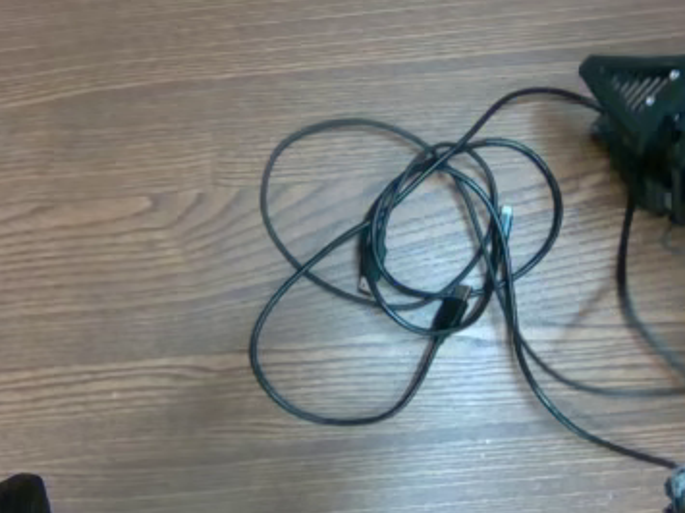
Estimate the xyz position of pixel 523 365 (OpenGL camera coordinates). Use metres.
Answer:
(0.135, -0.081, -0.457)

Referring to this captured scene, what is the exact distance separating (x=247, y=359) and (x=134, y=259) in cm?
11.5

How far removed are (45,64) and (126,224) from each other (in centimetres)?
14.5

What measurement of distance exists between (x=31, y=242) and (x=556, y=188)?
40.2 centimetres

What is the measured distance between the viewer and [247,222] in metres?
0.481

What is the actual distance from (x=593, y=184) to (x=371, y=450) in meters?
0.265

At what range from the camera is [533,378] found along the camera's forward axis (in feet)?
1.501

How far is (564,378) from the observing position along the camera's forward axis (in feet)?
1.501

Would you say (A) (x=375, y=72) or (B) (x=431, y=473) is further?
(A) (x=375, y=72)

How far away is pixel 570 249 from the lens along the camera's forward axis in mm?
474

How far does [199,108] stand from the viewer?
1.633ft

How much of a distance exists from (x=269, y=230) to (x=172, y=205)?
0.076 meters

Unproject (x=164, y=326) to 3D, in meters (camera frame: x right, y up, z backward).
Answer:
(-0.132, -0.053, -0.469)

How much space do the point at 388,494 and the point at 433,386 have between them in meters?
0.085

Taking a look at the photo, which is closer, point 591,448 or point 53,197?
point 591,448

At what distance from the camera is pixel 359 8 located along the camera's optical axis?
51.0 cm

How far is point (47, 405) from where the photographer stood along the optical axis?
0.460 meters

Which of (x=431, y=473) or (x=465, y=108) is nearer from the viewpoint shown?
(x=431, y=473)

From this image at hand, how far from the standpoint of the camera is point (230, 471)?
0.450 meters

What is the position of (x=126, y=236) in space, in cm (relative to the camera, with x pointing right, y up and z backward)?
(-16.3, 1.5, -48.1)

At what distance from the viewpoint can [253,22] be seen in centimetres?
50.9
